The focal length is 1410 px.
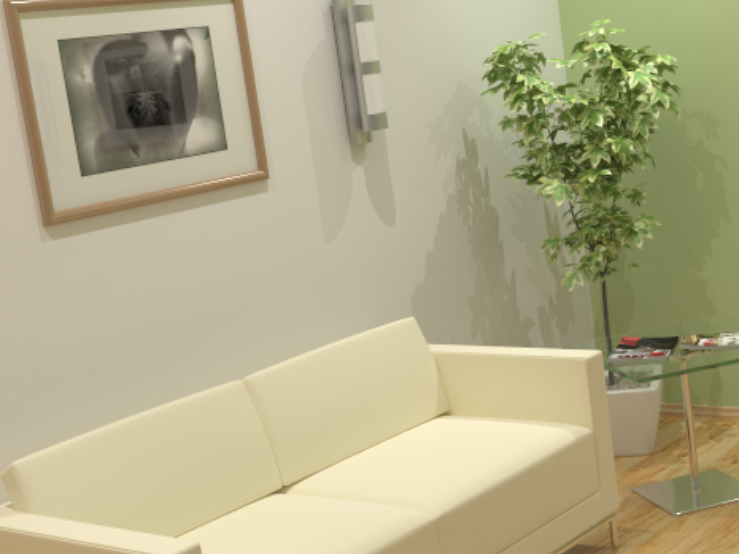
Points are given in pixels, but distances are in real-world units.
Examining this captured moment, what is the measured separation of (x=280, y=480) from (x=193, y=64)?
4.82 ft

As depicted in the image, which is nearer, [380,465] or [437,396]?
[380,465]

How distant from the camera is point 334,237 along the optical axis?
5.50 metres

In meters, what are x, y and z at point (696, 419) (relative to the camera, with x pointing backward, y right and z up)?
(-6.57, 1.55, -0.68)

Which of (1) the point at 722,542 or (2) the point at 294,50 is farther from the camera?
(2) the point at 294,50

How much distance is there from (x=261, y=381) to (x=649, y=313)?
2605 mm

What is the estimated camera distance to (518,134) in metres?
6.44

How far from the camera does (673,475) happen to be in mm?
5821

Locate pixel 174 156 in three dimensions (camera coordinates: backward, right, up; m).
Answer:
(-4.88, -0.67, 0.41)

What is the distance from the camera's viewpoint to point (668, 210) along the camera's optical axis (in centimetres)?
653

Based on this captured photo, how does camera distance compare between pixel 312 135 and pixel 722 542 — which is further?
pixel 312 135

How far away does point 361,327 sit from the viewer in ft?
18.4

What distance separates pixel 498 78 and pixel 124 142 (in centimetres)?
182

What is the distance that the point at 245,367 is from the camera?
514 cm

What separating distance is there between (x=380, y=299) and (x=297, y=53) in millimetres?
1047

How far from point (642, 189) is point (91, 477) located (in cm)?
336

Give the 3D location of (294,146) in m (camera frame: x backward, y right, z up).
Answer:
(-5.33, -0.28, 0.49)

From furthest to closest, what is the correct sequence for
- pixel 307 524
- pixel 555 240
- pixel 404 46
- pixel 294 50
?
pixel 555 240
pixel 404 46
pixel 294 50
pixel 307 524

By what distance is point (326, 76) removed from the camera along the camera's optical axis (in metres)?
5.46

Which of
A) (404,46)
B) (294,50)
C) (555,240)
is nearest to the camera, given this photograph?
(294,50)

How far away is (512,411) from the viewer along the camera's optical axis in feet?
17.0

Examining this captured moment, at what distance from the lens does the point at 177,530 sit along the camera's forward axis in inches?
170

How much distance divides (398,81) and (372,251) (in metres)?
0.72
